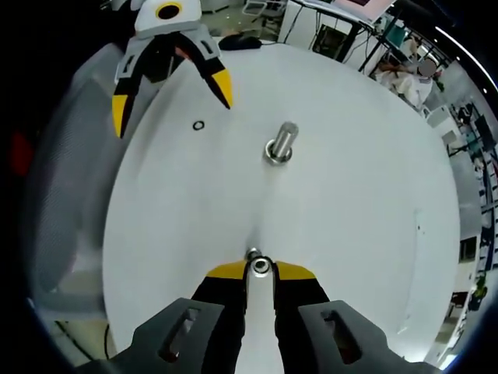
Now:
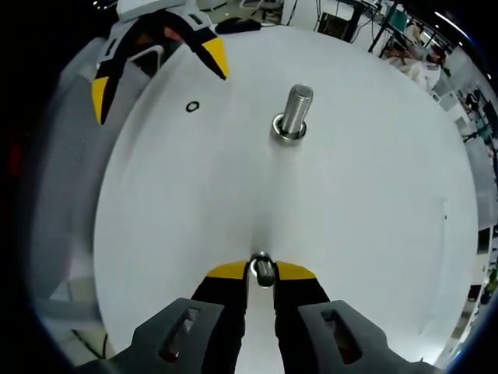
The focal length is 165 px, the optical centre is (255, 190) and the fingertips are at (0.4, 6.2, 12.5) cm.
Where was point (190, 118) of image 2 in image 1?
[196, 136]
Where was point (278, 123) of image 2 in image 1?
[269, 147]
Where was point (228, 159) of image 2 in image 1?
[228, 175]
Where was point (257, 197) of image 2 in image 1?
[252, 207]
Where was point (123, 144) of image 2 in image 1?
[134, 153]
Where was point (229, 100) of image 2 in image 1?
[231, 123]
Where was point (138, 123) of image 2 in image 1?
[147, 134]
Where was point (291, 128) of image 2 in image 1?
[279, 153]
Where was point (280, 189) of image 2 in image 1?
[269, 201]
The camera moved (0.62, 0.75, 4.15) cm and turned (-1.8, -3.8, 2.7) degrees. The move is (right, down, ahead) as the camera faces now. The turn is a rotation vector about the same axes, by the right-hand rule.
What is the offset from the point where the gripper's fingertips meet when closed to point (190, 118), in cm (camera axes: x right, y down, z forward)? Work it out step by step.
Same point in image 1: (196, 136)
Lens distortion: too large to triangulate
Depth by eye ~ 17.2 cm
Right of the camera ~ -7.6 cm
Down from the camera ~ -8.6 cm
Offset = (right, down, depth) - fingertips = (-7.6, -8.6, 17.2) - (0.4, 6.2, 12.5) = (-8.0, -14.8, 4.7) cm
Between the fingers? no
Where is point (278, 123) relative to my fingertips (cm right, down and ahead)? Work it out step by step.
Same point in image 1: (269, 147)
Lens distortion: too large to triangulate
Depth by eye ~ 15.4 cm
Right of the camera ~ 2.3 cm
Down from the camera ~ -6.7 cm
Offset = (right, down, depth) - fingertips = (2.3, -6.7, 15.4) - (0.4, 6.2, 12.5) = (1.9, -12.9, 2.9) cm
Between the fingers? no
